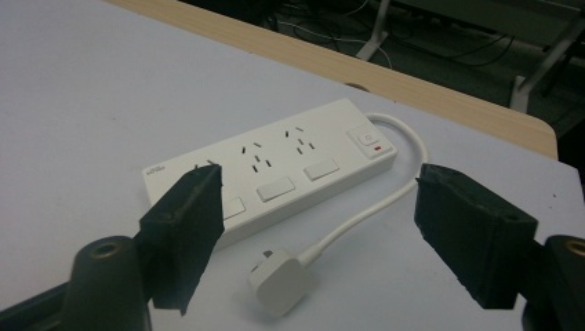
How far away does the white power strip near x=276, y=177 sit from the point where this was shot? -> 25.2 centimeters or so.
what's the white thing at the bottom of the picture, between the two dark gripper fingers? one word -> plug
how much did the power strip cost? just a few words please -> can't tell from a photo
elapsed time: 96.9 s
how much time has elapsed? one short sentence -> 96.9 s have elapsed.
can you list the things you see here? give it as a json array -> ["power strip", "plug", "cord", "table", "gripper fingers", "cables on the floor"]
